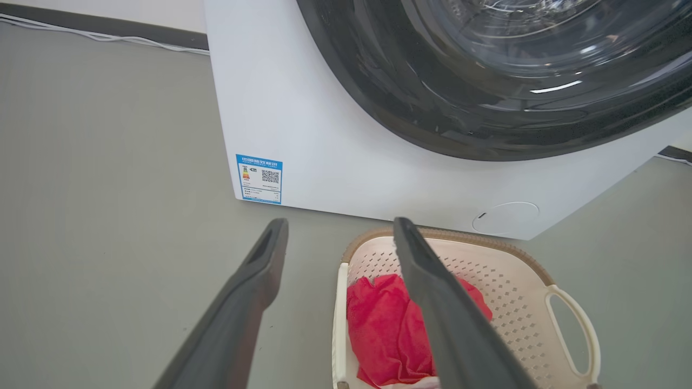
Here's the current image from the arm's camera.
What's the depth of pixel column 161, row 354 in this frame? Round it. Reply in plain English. The range from the camera to pixel column 161, row 354 is 36cm.
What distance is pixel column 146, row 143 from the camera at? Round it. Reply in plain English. Pixel column 146, row 143 sits 59cm from the camera.
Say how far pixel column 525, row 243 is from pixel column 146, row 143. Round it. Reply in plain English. Between pixel column 525, row 243 and pixel column 146, row 143, the distance is 91cm.
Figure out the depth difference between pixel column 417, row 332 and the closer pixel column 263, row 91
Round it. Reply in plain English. The offset in depth of pixel column 417, row 332 relative to pixel column 263, row 91 is 5cm.
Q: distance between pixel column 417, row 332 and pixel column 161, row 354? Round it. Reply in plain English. The Euclidean distance from pixel column 417, row 332 to pixel column 161, row 354 measures 36cm.
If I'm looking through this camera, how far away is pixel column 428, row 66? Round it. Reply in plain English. In camera coordinates, pixel column 428, row 66 has a depth of 28cm.
